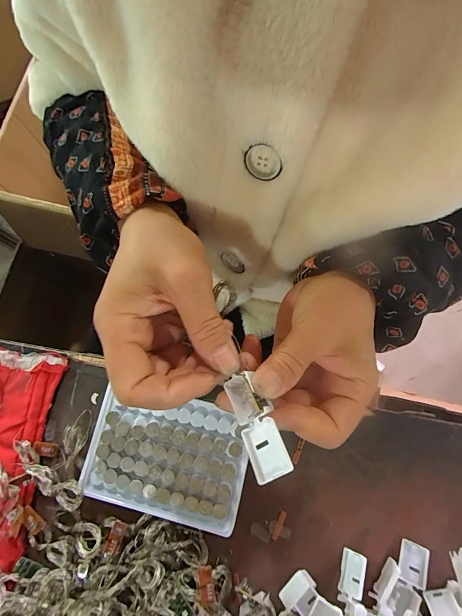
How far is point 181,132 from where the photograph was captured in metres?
0.187

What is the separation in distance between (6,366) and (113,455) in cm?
13.4

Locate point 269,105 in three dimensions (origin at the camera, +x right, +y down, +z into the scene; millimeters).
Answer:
(20, -105, 169)

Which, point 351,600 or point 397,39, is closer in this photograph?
point 397,39

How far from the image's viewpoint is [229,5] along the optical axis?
149 millimetres

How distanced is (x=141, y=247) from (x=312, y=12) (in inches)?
5.15

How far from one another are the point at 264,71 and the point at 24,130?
70.0cm

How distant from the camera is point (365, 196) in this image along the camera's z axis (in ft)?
0.640

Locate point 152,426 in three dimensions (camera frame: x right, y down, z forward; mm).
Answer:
(-65, 98, 269)

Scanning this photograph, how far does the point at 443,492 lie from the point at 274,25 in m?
0.341

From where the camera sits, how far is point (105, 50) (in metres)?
0.191

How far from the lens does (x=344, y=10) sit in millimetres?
130

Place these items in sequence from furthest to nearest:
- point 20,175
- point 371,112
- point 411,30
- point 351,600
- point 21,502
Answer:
point 20,175 → point 21,502 → point 351,600 → point 371,112 → point 411,30

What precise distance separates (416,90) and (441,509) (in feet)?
0.986

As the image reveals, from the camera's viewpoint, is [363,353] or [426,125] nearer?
[426,125]

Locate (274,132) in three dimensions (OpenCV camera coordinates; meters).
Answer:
(0.024, -0.098, 0.181)

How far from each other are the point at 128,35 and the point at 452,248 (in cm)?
24.2

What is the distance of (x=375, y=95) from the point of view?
0.553ft

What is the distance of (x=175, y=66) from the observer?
0.532 ft

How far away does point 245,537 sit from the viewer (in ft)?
0.884

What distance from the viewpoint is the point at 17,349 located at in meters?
0.308

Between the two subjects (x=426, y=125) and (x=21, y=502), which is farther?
(x=21, y=502)

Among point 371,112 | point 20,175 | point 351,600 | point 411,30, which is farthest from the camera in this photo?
point 20,175
